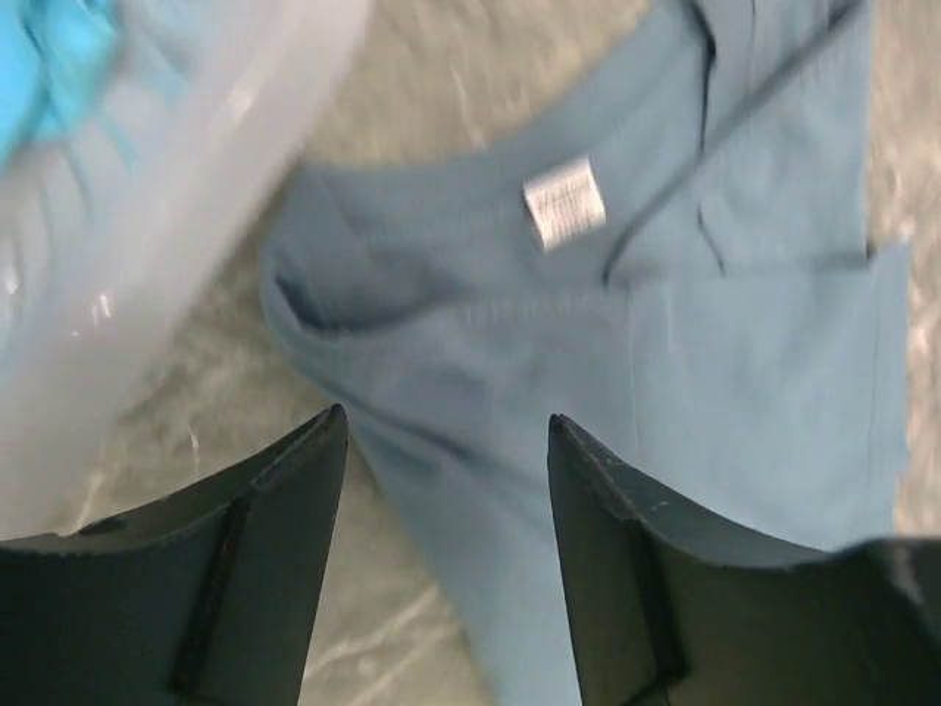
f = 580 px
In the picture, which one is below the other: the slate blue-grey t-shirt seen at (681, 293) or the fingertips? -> The fingertips.
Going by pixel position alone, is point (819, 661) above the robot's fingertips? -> No.
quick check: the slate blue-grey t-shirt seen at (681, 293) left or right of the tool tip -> Right.
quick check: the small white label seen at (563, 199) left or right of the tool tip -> Right.
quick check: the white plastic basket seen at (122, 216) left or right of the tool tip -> Left.
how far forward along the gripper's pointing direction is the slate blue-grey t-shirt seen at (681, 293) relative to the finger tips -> About 94 millimeters.
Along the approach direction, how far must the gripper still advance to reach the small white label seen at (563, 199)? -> About 91 millimeters.
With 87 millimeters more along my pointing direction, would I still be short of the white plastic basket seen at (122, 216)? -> No.
